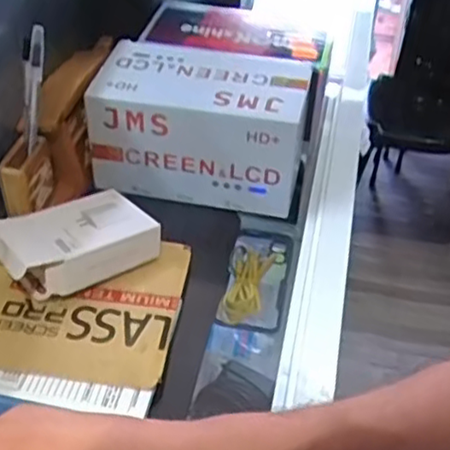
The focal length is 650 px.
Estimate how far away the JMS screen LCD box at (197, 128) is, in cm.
57.0
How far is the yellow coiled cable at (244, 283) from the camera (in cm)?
81.4
